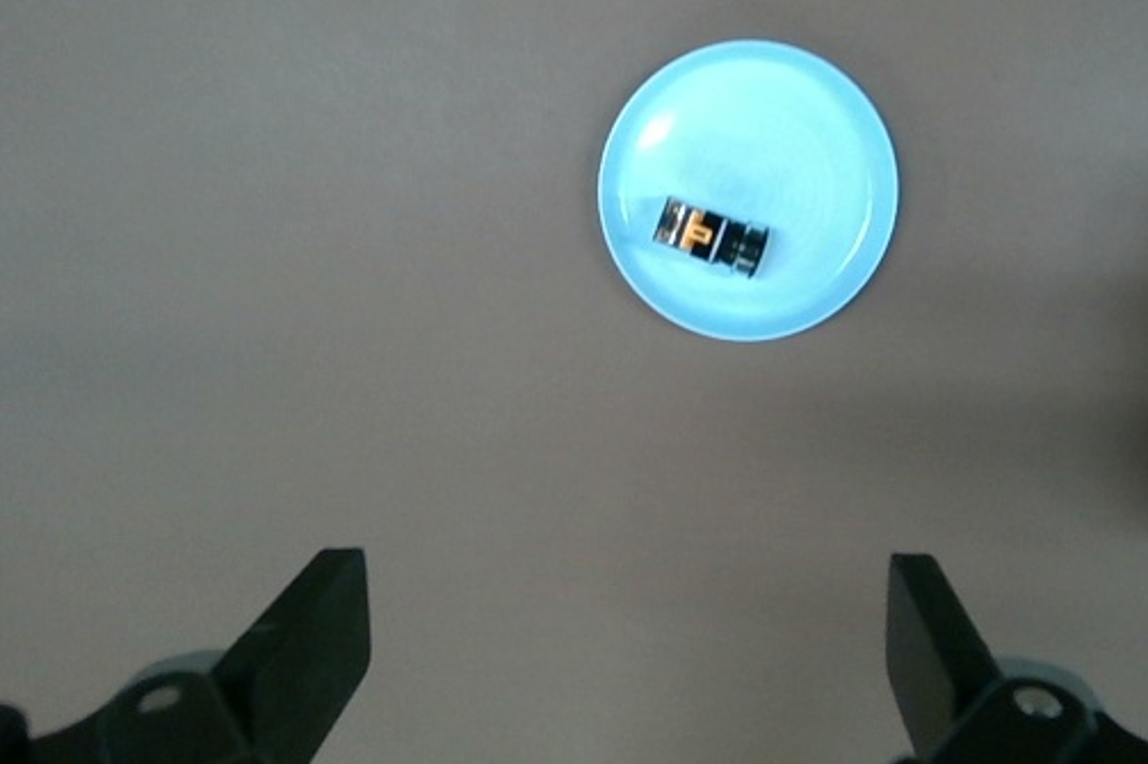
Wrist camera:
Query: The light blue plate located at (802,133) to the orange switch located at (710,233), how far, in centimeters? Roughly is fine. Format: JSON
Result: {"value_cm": 9}
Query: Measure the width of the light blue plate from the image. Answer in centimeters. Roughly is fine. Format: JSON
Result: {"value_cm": 19}
